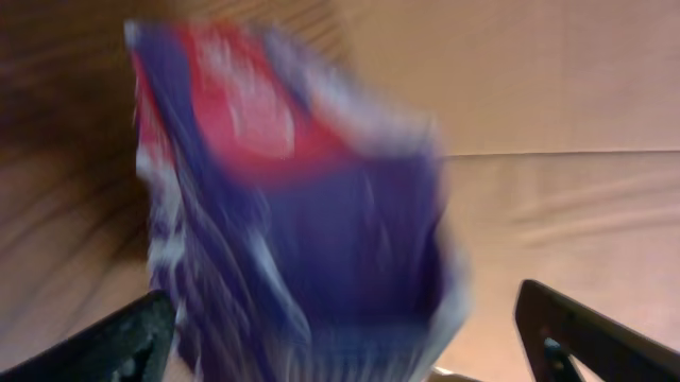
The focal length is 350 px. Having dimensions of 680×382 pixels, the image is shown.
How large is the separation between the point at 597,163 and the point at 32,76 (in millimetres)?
382

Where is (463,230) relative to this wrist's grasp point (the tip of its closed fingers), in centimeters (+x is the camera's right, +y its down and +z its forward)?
(14.6, 1.2, 30.0)

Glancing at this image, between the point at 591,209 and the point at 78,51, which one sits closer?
the point at 78,51

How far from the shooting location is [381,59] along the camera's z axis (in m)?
0.323

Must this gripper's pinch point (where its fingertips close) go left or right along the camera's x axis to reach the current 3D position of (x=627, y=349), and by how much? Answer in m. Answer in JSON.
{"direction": "right", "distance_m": 0.053}

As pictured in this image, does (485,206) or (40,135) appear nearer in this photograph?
(40,135)

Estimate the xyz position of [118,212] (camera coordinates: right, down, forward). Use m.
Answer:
(-0.101, 0.011, 0.158)

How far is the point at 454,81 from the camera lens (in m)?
0.306

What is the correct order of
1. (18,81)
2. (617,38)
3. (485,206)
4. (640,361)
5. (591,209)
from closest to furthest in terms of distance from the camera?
(640,361) → (18,81) → (617,38) → (591,209) → (485,206)

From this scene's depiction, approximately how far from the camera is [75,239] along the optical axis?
0.143m

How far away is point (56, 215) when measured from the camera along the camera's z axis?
13.8 centimetres

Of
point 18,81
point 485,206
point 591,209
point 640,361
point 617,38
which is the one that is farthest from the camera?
point 485,206

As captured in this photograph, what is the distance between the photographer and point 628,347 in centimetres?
6.2

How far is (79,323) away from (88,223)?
0.042 meters

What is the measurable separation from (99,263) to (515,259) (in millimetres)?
383

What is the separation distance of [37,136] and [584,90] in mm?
345

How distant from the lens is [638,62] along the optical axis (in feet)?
0.807

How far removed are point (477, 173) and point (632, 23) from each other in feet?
0.530

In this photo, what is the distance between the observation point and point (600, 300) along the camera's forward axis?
35.1 cm

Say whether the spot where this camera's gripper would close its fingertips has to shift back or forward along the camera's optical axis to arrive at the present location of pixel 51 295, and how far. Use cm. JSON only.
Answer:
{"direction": "forward", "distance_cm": 4.1}

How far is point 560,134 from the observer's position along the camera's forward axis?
29.5 cm

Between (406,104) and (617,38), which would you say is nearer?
(617,38)

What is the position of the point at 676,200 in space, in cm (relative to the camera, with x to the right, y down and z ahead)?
(28.5, 0.9, 28.7)

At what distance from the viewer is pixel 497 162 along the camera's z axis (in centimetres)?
33.4

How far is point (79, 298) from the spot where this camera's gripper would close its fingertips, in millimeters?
119

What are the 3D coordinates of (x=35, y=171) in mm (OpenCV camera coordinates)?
(-117, -7, 133)

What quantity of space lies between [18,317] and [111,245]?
0.128 feet
